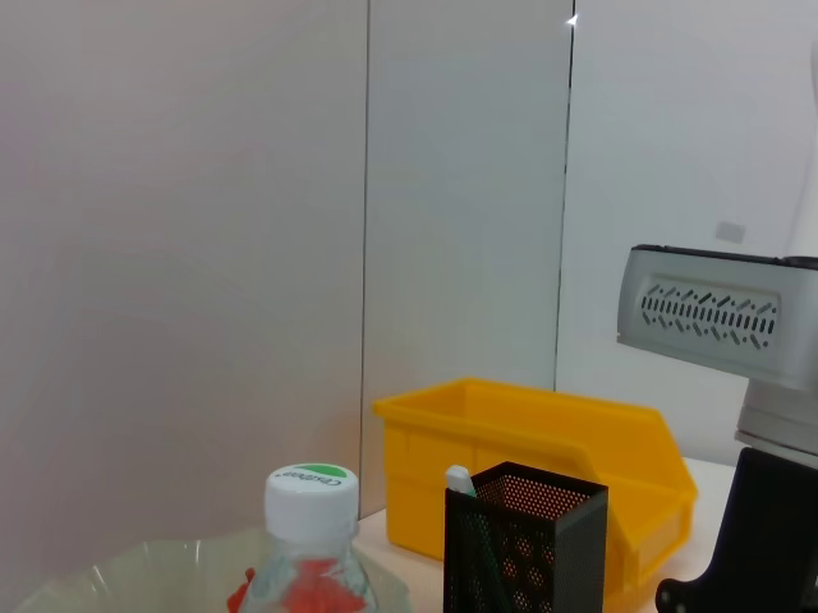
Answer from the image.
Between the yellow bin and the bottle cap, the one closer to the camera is the bottle cap.
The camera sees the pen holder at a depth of 42.6 cm.
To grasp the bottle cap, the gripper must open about 3.0 cm.
